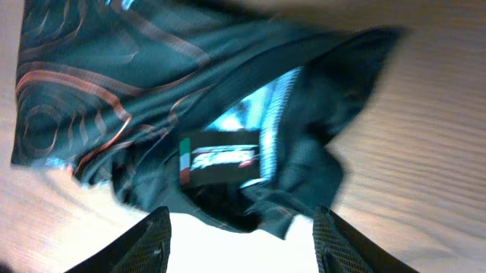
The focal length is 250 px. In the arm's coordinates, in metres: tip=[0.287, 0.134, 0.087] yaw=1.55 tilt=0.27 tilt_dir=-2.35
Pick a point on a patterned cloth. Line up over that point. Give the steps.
Patterned cloth: pixel (137, 67)
Spot straight below the gripper: (260, 168)
Gap right in the image ≈ -0.095 m
Gap up in the image ≈ 0.061 m
Image right, in the arm's axes = (cos(yaw), sin(yaw)) = (cos(1.55), sin(1.55)) = (0.021, 1.000)
Image up, in the arm's axes = (-sin(yaw), cos(yaw)) = (-1.000, 0.021)
Move = gap right × image right + gap up × image up = -0.095 × (0.021, 1.000) + 0.061 × (-1.000, 0.021) = (-0.063, -0.094) m
Goal = tip + move = (0.287, 0.134) + (-0.063, -0.094) = (0.224, 0.040) m
Length of the move = √((-0.063)² + (-0.094)²) = 0.113 m
Lined up to begin with (within 0.02 m)? 0.113 ≥ 0.02, so no
